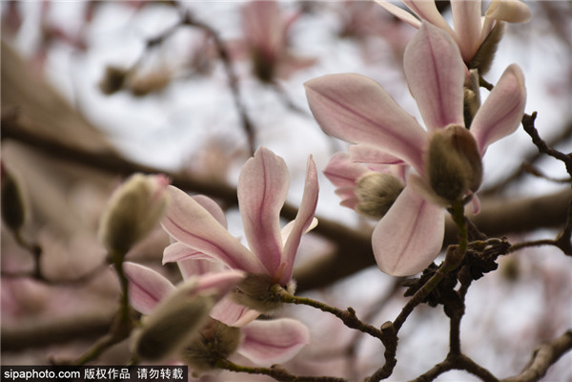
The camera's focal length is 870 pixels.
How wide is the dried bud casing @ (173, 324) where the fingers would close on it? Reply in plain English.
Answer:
About 16 mm.
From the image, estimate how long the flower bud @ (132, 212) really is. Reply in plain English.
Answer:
Estimated 32 mm.
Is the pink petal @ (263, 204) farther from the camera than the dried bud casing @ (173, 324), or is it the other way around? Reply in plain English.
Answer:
The pink petal is deeper.
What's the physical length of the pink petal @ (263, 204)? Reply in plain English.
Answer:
Roughly 51 mm.
